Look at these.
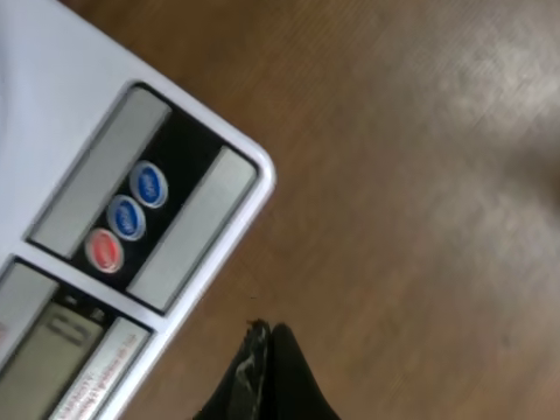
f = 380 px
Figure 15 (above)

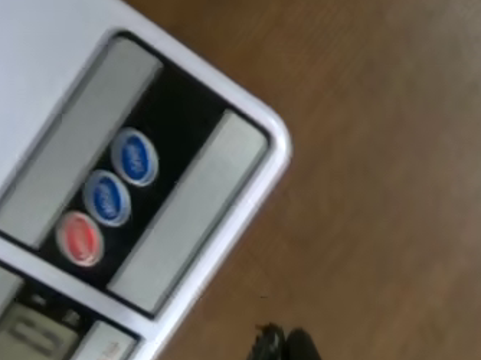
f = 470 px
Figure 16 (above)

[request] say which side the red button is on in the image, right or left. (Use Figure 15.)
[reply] left
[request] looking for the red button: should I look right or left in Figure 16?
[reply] left
